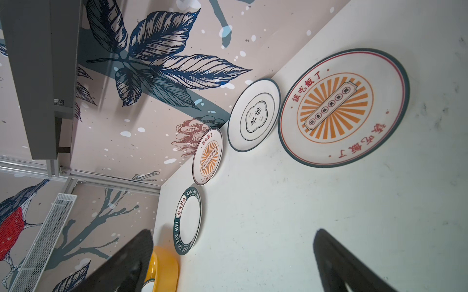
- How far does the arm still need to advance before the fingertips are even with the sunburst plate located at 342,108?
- 0.182 metres
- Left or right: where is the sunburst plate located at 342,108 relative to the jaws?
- right
